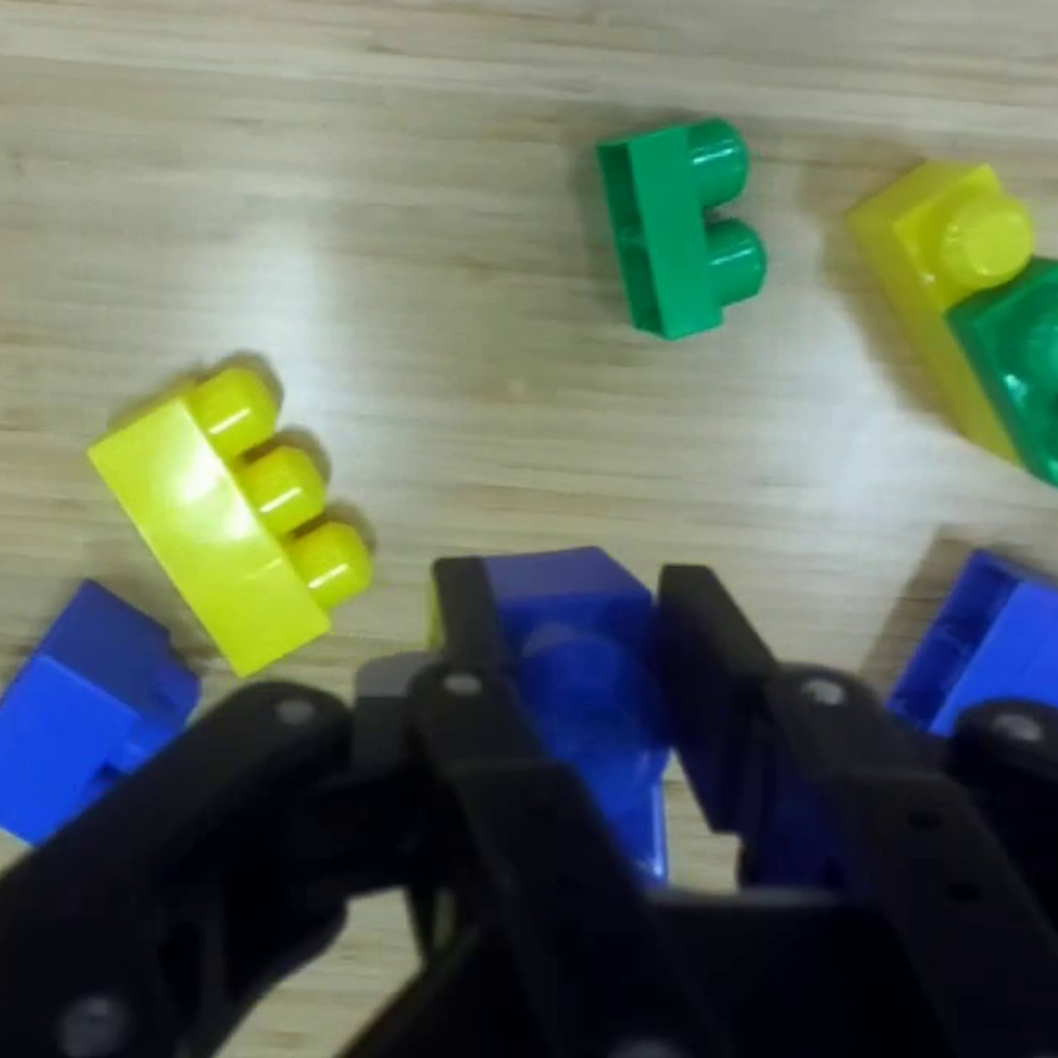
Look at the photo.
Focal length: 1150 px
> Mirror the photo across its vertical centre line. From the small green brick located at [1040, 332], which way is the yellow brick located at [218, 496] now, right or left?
Right.
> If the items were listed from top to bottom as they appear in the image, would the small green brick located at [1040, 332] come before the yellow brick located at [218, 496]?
Yes.
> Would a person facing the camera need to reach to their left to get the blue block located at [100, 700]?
No.
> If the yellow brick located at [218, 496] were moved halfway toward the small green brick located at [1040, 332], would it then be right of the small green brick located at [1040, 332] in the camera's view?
No.
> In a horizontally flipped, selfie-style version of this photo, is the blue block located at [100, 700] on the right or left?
Right.
